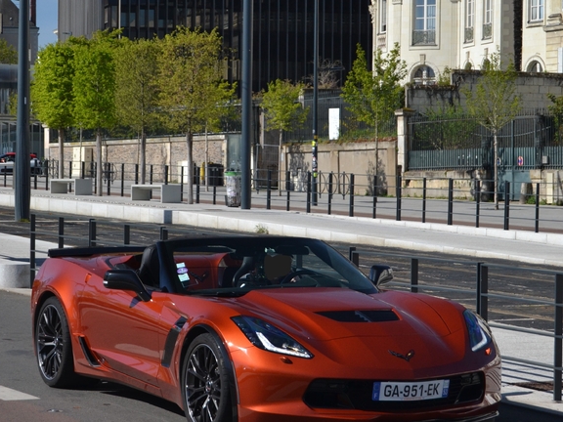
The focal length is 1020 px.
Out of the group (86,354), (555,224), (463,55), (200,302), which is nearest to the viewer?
(200,302)

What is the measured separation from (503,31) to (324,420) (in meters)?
53.8

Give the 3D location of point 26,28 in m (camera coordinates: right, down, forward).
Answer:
(-6.34, -4.54, 25.48)

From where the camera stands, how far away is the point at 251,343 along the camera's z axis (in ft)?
18.7

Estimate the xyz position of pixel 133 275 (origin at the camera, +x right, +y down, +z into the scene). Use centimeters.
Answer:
(-99, 43, 685)

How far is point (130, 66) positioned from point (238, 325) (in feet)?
135

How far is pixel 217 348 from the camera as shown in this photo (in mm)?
5863

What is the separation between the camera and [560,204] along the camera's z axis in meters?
35.3

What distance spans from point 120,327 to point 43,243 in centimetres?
1185

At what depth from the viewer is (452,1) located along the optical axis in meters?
60.2

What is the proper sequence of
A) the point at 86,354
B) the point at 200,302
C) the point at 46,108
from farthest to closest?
the point at 46,108 → the point at 86,354 → the point at 200,302

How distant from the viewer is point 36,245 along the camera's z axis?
59.4 feet

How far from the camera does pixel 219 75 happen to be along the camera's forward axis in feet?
139

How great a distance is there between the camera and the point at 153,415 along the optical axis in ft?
22.5

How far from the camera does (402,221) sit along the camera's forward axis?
94.2ft

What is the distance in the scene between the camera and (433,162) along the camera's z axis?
41631 mm

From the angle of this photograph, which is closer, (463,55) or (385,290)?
(385,290)

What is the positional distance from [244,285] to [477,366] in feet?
5.40

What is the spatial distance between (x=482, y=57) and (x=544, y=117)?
20.9 meters

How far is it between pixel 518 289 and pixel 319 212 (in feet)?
55.6

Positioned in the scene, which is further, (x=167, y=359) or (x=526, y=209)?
(x=526, y=209)

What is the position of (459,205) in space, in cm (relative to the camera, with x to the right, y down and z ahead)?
(629, -19, 3610)

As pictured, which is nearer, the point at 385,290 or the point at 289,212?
the point at 385,290
